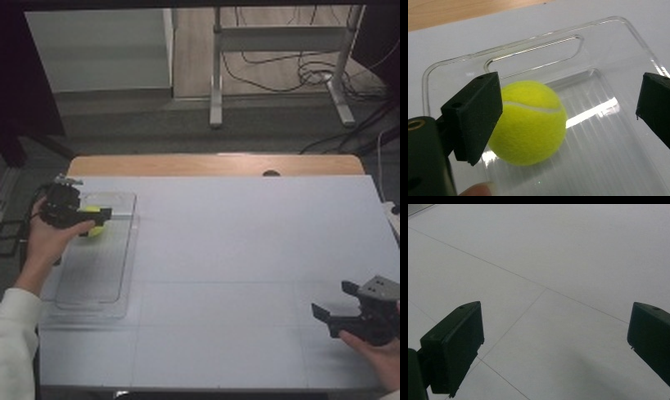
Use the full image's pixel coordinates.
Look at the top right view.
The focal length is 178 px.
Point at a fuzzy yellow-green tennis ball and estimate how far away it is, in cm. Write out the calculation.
Position in the image: (528, 123)
Edges: (520, 165), (541, 83)
Apparent span = √((541 - 520)² + (165 - 83)²) = 85 px
Physical span ≈ 6.3 cm
Distance from the camera = focal length · physical span / apparent span = 178 · 6.3 / 85 = 13.2 cm
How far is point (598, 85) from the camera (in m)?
0.203
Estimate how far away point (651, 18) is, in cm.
25.8
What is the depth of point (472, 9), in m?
0.271
